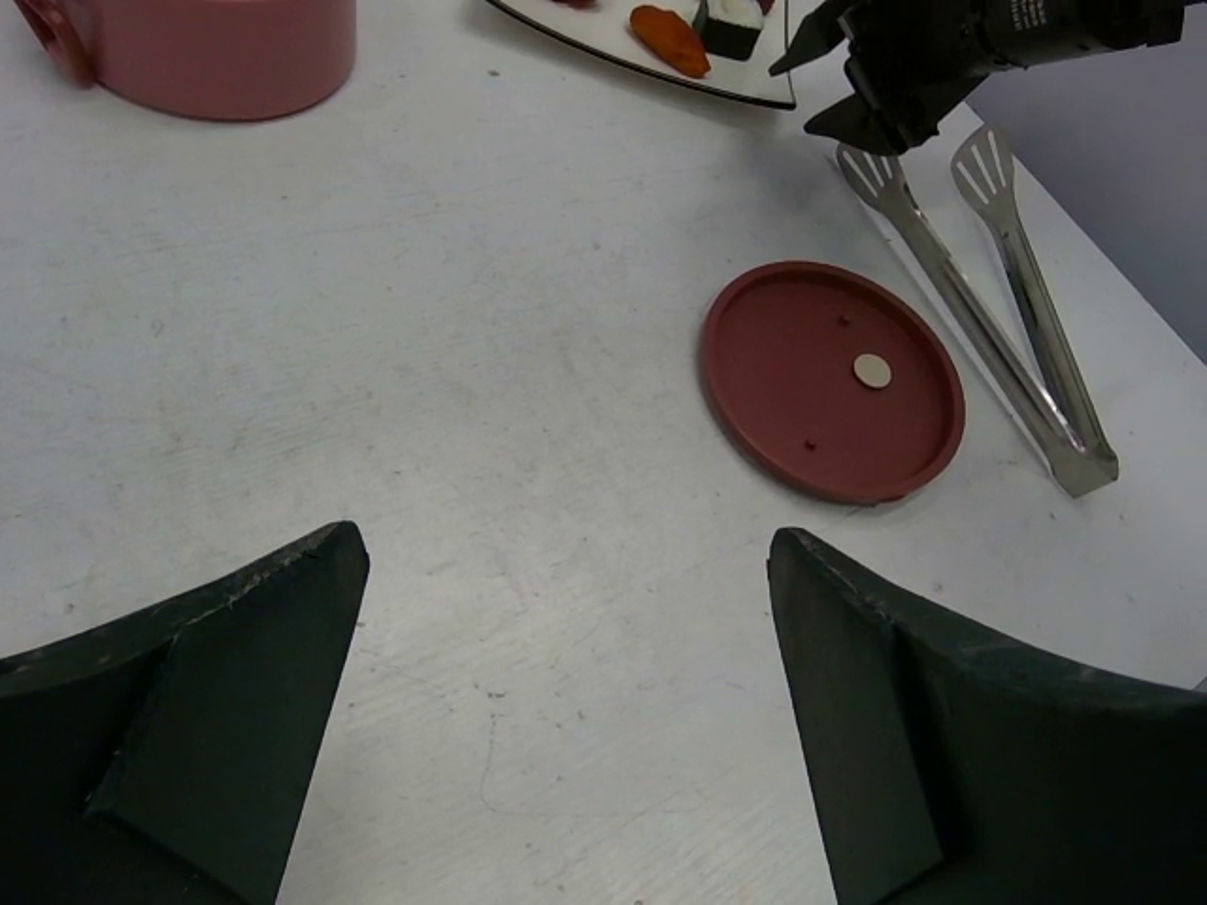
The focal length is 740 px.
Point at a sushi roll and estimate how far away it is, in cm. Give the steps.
Pixel: (723, 32)
Edge pixels: (696, 31), (760, 31)
Apparent size = 760 - 696 = 64 px
Real size: about 4.2 cm
Depth = focal length * real size / apparent size = 740 * 4.2 / 64 = 48.6 cm
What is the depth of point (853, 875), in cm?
10.3
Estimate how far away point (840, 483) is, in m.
0.358
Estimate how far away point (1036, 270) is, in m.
0.462
